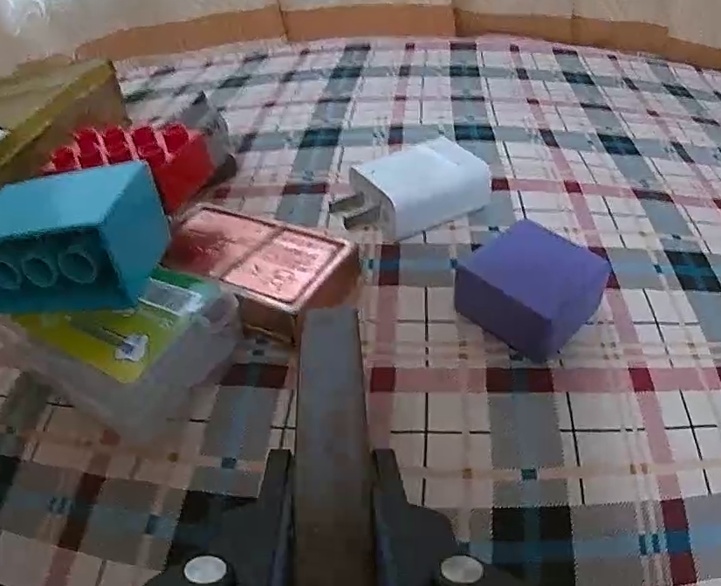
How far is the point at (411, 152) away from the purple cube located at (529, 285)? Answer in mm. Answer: 89 mm
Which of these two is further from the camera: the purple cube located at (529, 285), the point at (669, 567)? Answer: the purple cube located at (529, 285)
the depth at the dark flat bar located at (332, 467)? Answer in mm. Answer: 106 mm
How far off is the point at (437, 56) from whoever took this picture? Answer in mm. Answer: 380 mm
